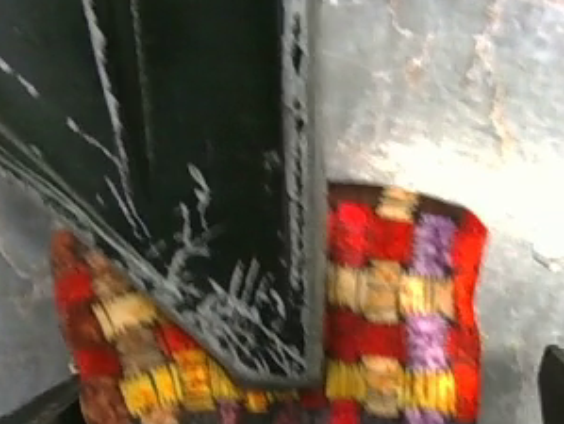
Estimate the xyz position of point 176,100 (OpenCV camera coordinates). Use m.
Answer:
(-0.013, -0.013, 0.093)

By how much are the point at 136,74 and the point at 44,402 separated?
55mm

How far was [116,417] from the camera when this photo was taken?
10.9cm

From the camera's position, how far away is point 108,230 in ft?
0.333

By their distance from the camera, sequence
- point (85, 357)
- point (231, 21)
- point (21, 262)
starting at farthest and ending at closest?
point (21, 262), point (85, 357), point (231, 21)

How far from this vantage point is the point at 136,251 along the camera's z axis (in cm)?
10.2

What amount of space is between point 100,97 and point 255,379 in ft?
0.145

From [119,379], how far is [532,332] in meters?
0.090

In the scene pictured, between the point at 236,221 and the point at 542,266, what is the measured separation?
8.5cm

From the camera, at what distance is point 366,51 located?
16.1cm

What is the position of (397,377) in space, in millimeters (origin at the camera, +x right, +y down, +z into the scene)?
(17, 24, 105)

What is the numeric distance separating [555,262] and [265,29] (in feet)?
0.319

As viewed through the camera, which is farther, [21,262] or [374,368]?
[21,262]

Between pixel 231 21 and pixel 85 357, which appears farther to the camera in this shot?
pixel 85 357

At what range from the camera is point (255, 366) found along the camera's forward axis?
10.6 centimetres

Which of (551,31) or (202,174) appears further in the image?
(551,31)

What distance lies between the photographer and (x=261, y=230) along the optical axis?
10.0 centimetres

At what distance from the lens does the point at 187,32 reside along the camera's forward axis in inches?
3.51

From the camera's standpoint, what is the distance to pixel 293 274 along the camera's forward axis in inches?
3.98

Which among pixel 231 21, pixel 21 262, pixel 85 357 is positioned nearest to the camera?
pixel 231 21

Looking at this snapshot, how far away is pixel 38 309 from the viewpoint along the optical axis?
159mm

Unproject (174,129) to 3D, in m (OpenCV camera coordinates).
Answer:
(-0.013, -0.010, 0.095)

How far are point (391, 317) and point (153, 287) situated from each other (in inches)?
1.34
